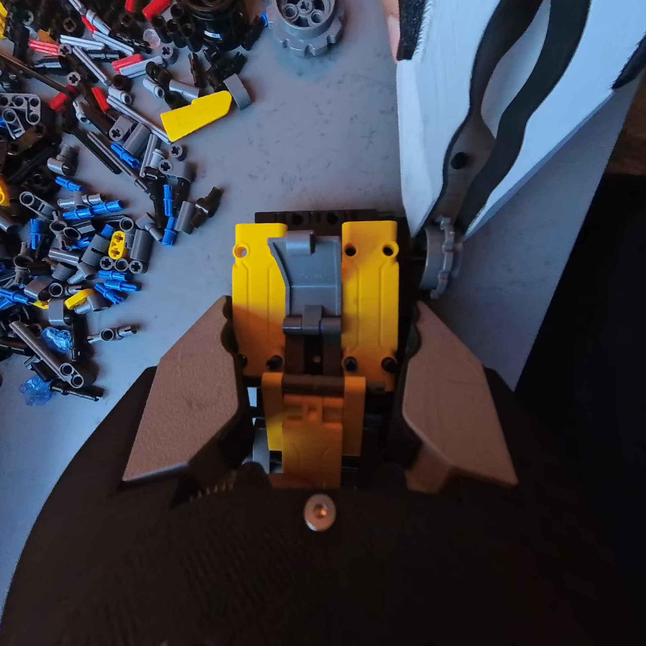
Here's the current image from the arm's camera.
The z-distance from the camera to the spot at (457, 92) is 88 millimeters.
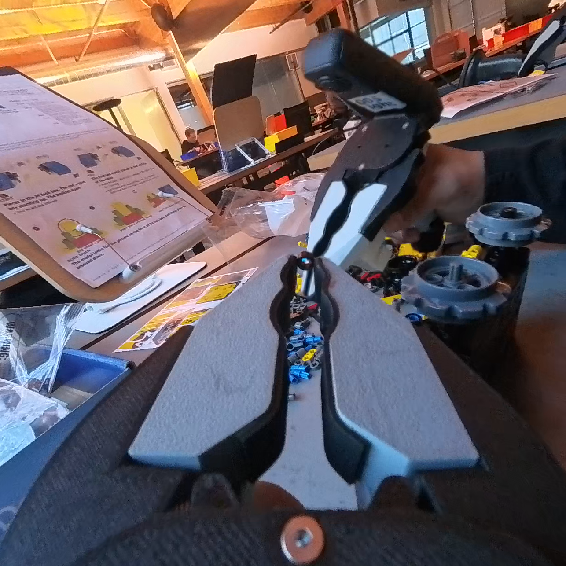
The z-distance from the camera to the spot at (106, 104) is 5082 millimeters.
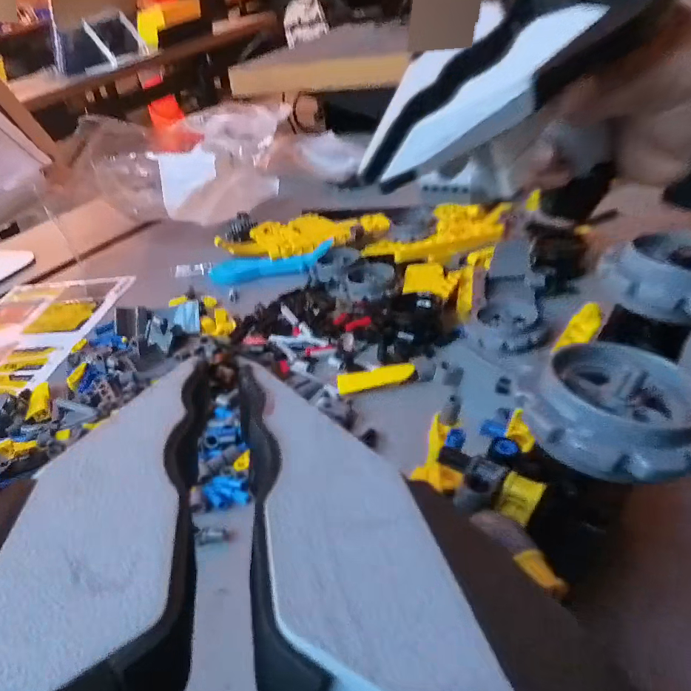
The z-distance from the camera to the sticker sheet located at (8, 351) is 402 millimeters.
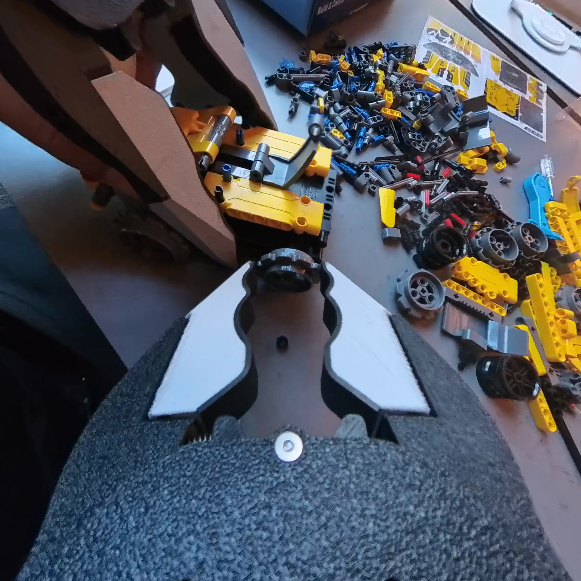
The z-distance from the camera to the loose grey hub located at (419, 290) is 180 millimeters.
